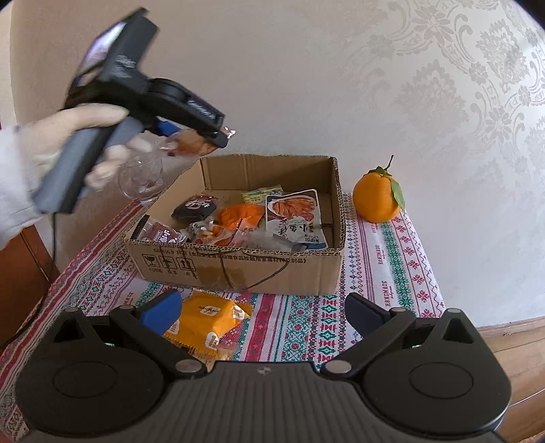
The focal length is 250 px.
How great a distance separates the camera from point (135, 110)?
18.1cm

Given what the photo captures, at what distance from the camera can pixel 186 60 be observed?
363 mm

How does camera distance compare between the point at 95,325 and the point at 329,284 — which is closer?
the point at 95,325

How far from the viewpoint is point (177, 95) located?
177 mm

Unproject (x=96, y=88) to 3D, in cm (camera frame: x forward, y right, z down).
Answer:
(13.7, -12.9, -11.1)

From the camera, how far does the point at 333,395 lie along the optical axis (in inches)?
1.81

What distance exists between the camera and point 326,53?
0.324 metres

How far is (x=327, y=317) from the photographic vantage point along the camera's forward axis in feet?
0.811

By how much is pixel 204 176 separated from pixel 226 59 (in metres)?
0.225

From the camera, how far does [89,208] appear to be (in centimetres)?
61.6

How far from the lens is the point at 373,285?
0.279 metres

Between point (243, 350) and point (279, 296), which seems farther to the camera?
point (279, 296)

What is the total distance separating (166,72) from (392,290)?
20.25 inches

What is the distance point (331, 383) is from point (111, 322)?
0.075 metres

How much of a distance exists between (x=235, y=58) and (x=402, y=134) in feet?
1.044

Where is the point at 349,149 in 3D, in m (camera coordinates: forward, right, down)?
(0.415, 0.150, -0.151)

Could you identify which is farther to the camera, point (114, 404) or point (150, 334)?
point (150, 334)

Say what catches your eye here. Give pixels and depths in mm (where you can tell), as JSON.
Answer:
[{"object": "yellow snack packet", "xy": [207, 320], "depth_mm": 201}, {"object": "glass cup", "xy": [143, 181]}, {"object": "leaf", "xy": [396, 193], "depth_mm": 343}, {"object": "wooden floor", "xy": [510, 337]}, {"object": "patterned tablecloth", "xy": [391, 266], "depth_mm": 302}, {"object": "cardboard box", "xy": [238, 269], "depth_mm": 253}]
